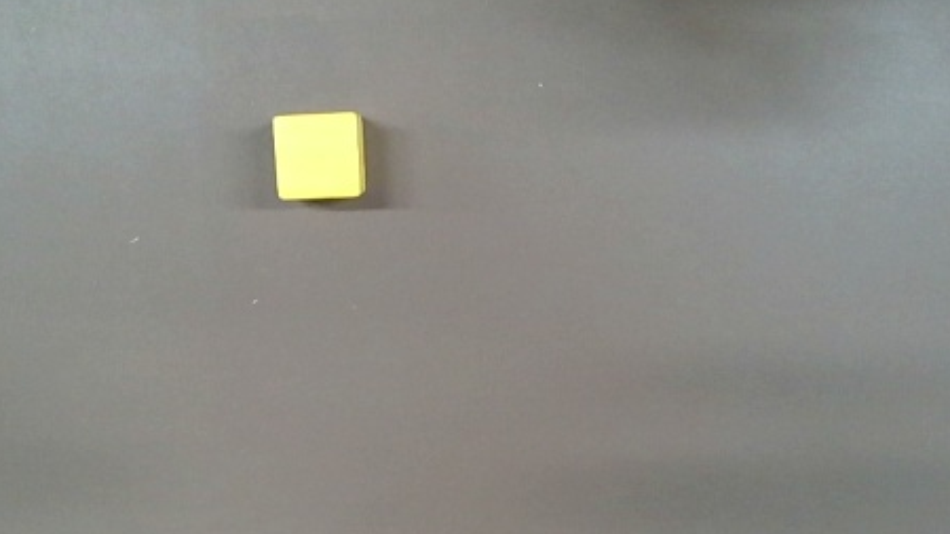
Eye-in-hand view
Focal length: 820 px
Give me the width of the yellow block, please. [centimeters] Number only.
5.1

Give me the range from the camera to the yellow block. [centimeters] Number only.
48.0

